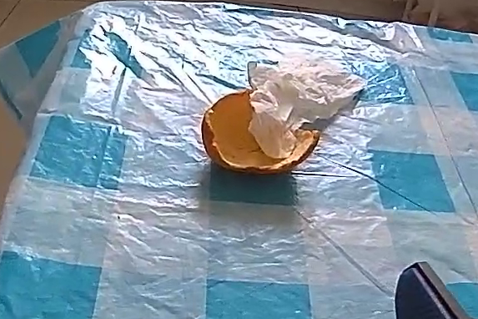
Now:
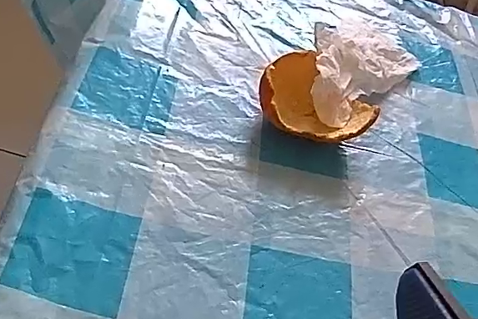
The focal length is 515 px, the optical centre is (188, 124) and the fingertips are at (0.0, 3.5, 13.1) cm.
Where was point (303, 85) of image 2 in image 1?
[241, 123]
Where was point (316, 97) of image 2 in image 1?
[256, 132]
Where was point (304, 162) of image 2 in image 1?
[253, 195]
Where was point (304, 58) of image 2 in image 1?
[240, 98]
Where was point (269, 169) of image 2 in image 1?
[219, 206]
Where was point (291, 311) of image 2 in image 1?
out of view
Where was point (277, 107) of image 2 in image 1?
[219, 148]
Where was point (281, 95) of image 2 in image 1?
[223, 136]
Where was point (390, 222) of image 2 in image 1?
[346, 239]
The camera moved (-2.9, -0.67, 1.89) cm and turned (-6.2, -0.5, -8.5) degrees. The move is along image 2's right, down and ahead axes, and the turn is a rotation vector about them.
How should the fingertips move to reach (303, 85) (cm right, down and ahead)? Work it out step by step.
Match in image 1: (241, 123)
Lens distortion: small
Corrected for the turn = (241, 123) rotated by (6.2, 0.5, 8.5) degrees = (250, 75)
Shift in x = 250 − 303 = -53 px
Pixels from centre = 250 − 188 = 62 px
Depth = (focal length × move right − pixels from centre × move ahead) ÷ shift = (515 × (-2.9) − 62 × 1.89) ÷ (-53) = (-1493.5 − 117.18) ÷ (-53) = -1610.68 ÷ (-53) = 30.4 cm
Right of the camera = (x − centre x) × depth ÷ focal length = (303 − 188) × 30.4 ÷ 515 = 6.8 cm
Down from the camera = (y − centre y) × depth ÷ focal length = (85 − 124) × 30.4 ÷ 515 = -2.3 cm
From the fingertips = (right, down, depth) − fingertips = (6.8, -2.3, 30.4) − (0.0, 3.5, 13.1) = (6.8, -5.8, 17.3) cm
Between the fingers? no
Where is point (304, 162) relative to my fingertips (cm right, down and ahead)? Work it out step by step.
Match in image 1: (253, 195)
Lens distortion: small
Corrected for the turn = (253, 195) rotated by (6.2, 0.5, 8.5) degrees = (250, 148)
Shift in x = 250 − 304 = -54 px
Pixels from centre = 250 − 188 = 62 px
Depth = (focal length × move right − pixels from centre × move ahead) ÷ shift = (515 × (-2.9) − 62 × 1.89) ÷ (-54) = (-1493.5 − 117.18) ÷ (-54) = -1610.68 ÷ (-54) = 29.8 cm
Right of the camera = (x − centre x) × depth ÷ focal length = (304 − 188) × 29.8 ÷ 515 = 6.7 cm
Down from the camera = (y − centre y) × depth ÷ focal length = (162 − 124) × 29.8 ÷ 515 = 2.2 cm
From the fingertips = (right, down, depth) − fingertips = (6.7, 2.2, 29.8) − (0.0, 3.5, 13.1) = (6.7, -1.3, 16.7) cm
Between the fingers? no
